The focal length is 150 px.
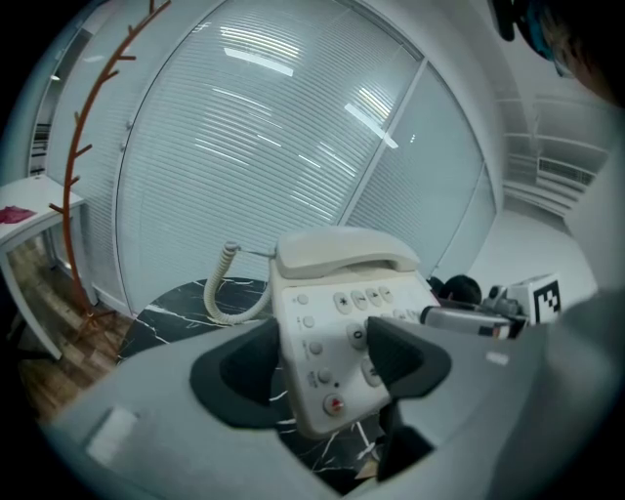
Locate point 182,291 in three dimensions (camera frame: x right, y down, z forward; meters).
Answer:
(-0.518, 0.168, 0.447)

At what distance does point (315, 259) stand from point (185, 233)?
2.526 feet

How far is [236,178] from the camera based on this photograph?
1.857 ft

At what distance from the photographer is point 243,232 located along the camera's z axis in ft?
2.165

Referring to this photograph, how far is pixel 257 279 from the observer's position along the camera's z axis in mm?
753

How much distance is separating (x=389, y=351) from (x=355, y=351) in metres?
0.029

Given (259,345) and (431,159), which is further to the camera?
(431,159)

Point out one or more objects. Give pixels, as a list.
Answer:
- keypad (366, 322)
- coiled cord (210, 296)

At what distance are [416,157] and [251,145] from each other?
0.980m

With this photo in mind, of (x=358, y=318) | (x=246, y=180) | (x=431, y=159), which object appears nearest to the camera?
(x=358, y=318)

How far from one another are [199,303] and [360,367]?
613mm

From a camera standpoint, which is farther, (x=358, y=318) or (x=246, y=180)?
(x=246, y=180)

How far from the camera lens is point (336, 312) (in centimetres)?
9.6

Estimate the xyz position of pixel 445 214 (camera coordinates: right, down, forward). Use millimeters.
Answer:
(1144, -301, 1027)

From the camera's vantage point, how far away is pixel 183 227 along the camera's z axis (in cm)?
54.7

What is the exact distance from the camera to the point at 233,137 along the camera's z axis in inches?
19.63

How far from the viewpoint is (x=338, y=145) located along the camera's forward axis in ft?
2.089

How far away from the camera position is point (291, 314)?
0.298 ft
